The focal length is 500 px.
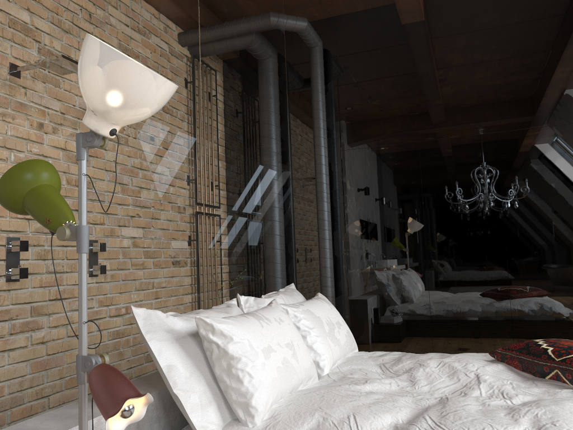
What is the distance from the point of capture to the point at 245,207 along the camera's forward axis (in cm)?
318

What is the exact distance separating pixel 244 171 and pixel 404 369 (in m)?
1.54

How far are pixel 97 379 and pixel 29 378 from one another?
50 centimetres

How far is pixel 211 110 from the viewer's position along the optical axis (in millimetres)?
2836

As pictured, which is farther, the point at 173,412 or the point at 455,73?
the point at 455,73

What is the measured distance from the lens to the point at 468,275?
434cm

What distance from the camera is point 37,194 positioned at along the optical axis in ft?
4.52

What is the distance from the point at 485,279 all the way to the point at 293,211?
1.87 m

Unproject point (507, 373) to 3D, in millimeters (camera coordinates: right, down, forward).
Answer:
(1035, 742, 2320)

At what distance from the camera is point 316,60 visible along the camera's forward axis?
472cm

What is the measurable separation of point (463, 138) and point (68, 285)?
12.1ft

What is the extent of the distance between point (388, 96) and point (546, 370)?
3.09 m

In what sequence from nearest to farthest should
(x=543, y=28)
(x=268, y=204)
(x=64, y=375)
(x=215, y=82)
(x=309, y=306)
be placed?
(x=64, y=375)
(x=309, y=306)
(x=215, y=82)
(x=268, y=204)
(x=543, y=28)

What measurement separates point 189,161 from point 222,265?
642 mm

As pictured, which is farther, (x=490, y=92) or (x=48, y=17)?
(x=490, y=92)

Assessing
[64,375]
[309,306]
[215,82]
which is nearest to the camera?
[64,375]

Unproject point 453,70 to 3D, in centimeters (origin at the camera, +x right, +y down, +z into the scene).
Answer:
(152, -131, 451)

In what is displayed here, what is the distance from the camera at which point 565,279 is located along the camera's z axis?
4.08 m

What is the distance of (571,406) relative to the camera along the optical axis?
1.73 meters

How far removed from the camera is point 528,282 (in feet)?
13.7

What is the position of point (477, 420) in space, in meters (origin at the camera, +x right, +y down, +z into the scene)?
(0.62, 0.67, 1.63)

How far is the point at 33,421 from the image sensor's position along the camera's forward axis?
5.02 feet

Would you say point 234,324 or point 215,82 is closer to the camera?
point 234,324
